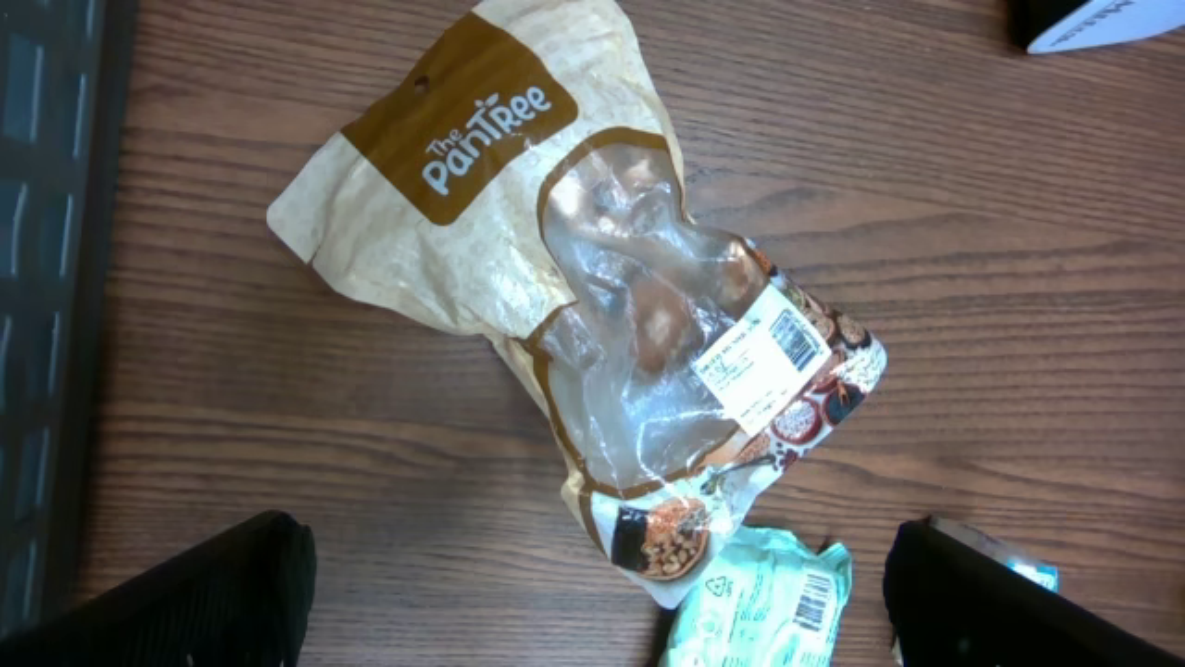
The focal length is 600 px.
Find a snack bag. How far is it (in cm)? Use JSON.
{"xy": [484, 212], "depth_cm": 19.9}
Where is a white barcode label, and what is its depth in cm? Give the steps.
Position in the image: (760, 364)
Edge pixels: (722, 402), (804, 319)
Span in the image = √((804 − 722)² + (402 − 319)²) = 117 px
Real span ≈ 4.6 cm
Distance from the camera = focal length × real span ÷ span in the image = 600 × 4.6 ÷ 117 = 23.6 cm
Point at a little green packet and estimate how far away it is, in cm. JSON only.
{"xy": [763, 604], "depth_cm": 25.8}
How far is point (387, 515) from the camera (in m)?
0.249
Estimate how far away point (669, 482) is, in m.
0.230
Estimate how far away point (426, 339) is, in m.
0.247
